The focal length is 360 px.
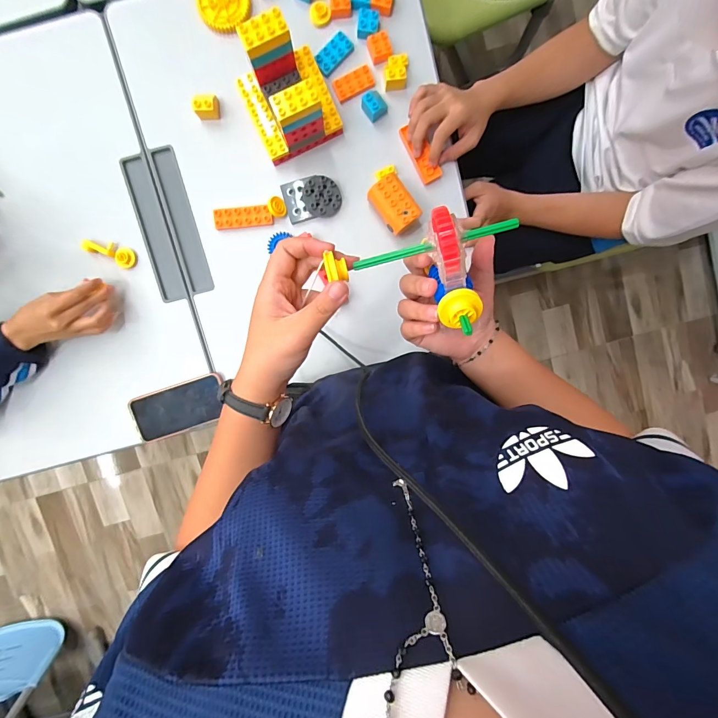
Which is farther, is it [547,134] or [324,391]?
[547,134]

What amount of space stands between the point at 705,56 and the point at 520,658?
29.47 inches

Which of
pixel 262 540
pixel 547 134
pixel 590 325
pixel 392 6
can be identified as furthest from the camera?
pixel 590 325

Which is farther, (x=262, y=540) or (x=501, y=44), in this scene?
(x=501, y=44)

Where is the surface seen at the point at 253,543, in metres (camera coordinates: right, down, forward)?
(-0.057, 0.100, 0.196)

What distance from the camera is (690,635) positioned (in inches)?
5.43

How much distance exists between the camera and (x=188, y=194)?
1.950ft

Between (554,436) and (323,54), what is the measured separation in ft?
2.128

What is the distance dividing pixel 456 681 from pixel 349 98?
0.699 m

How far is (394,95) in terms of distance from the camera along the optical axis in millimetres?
582

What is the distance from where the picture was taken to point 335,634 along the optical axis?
0.520 feet

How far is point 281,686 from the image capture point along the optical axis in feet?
0.488

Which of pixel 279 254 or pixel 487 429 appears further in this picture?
pixel 279 254

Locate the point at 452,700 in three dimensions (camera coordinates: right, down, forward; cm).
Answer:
(3.5, 12.8, 13.7)

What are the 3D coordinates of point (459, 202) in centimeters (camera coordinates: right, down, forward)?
(16.9, -26.3, 61.1)

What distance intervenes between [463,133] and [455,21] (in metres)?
0.458

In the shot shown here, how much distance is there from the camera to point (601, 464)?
0.633 feet

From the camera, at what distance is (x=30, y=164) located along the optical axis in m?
0.595

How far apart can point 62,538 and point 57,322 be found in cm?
117.8

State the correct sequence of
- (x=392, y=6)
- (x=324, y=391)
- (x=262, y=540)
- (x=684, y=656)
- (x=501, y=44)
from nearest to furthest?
(x=684, y=656), (x=262, y=540), (x=324, y=391), (x=392, y=6), (x=501, y=44)

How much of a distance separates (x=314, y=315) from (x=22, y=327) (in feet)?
1.682

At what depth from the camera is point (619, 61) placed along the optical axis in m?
0.617

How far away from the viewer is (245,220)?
594 mm
